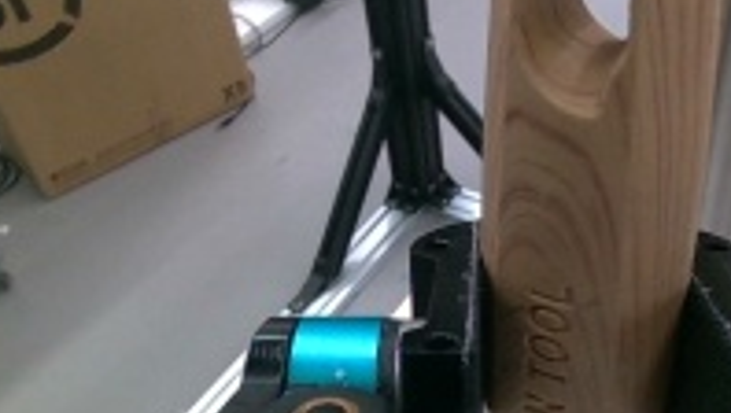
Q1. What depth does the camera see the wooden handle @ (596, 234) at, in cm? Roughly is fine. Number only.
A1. 8

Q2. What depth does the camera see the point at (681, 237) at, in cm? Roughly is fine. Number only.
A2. 8

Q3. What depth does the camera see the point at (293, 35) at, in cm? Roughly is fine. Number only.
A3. 222

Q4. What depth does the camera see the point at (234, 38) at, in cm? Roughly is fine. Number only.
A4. 188

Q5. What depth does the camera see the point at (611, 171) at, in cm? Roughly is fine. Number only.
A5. 8

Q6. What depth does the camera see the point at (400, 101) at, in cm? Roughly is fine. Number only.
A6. 142

